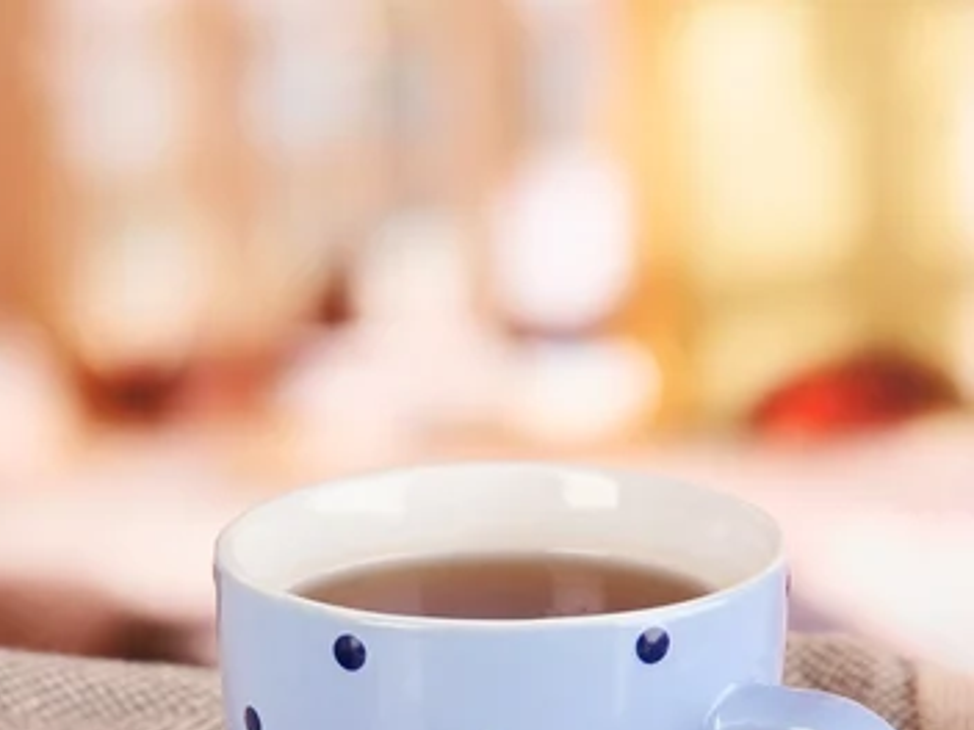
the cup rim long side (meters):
0.095
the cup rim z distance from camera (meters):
0.637
